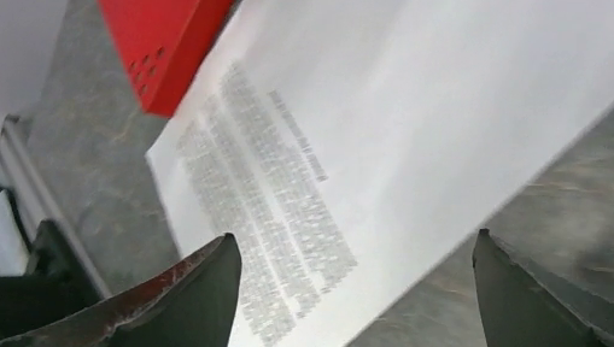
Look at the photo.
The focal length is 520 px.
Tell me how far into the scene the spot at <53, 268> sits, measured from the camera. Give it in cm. 46.5
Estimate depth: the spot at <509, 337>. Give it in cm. 10.7
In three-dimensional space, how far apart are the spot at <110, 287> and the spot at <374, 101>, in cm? 27.7
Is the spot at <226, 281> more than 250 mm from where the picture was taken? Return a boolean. False
